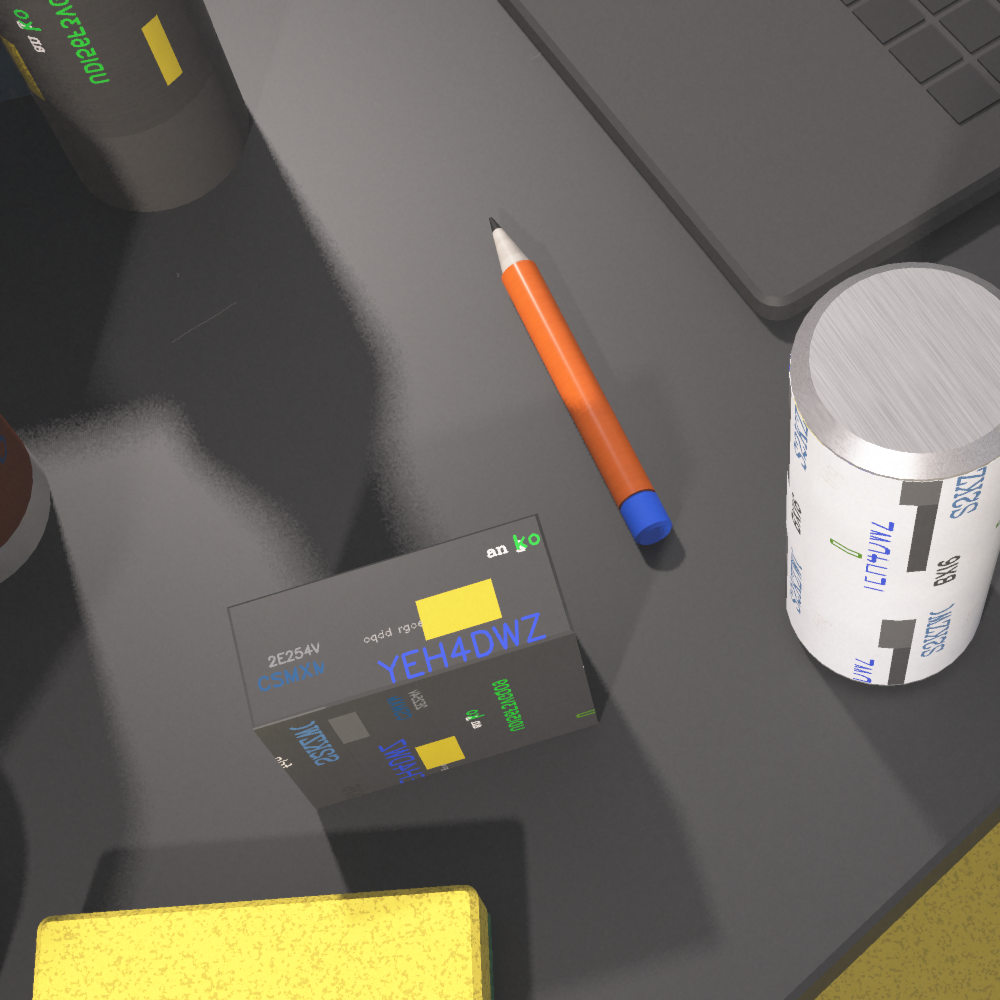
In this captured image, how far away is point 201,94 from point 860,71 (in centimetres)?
20.4

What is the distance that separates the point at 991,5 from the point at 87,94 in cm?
27.8

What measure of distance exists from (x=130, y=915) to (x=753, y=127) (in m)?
0.296

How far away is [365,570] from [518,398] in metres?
0.113

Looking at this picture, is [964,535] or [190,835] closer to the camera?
[964,535]

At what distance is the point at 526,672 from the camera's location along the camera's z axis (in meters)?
0.456

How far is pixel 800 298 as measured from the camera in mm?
542

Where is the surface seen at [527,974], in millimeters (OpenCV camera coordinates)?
(7, 123, 477)

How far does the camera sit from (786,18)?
1.914 ft

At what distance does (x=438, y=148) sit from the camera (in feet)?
1.949

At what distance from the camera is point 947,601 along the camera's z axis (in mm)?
446

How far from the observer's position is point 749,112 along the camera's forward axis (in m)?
0.570

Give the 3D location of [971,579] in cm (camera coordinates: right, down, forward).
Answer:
(11.3, 1.9, 44.1)

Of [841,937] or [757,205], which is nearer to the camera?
[841,937]

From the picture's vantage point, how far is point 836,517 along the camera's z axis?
412 mm

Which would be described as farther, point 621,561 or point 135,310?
point 135,310

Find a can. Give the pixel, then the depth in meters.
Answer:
[894, 470], 0.381 meters

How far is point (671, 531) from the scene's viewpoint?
526mm
